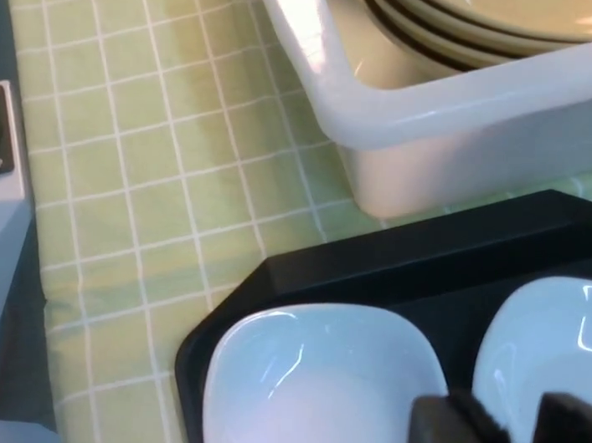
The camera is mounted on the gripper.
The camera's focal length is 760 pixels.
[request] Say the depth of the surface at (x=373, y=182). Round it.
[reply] About 45cm.
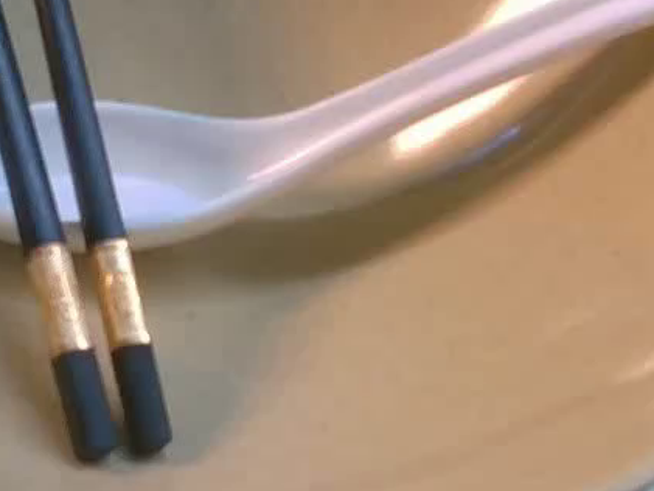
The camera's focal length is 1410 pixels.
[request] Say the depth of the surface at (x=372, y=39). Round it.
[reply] About 30cm.
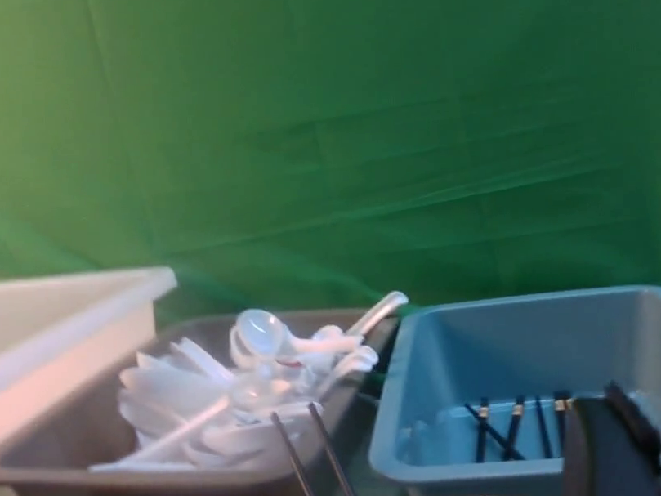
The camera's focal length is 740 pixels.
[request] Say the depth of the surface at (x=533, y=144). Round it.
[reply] About 61cm.
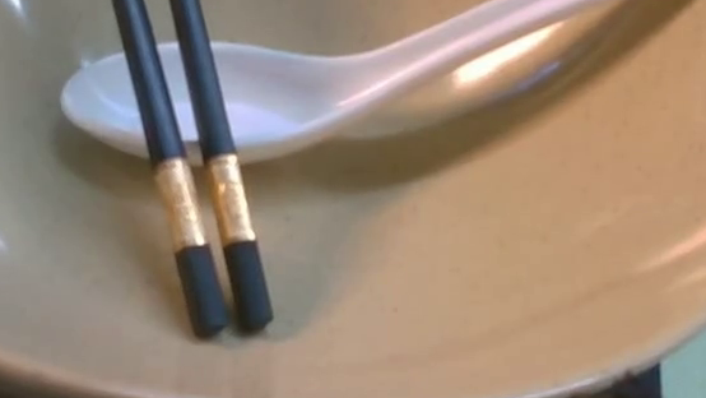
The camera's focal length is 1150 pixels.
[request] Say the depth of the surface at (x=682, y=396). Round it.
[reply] About 29cm.
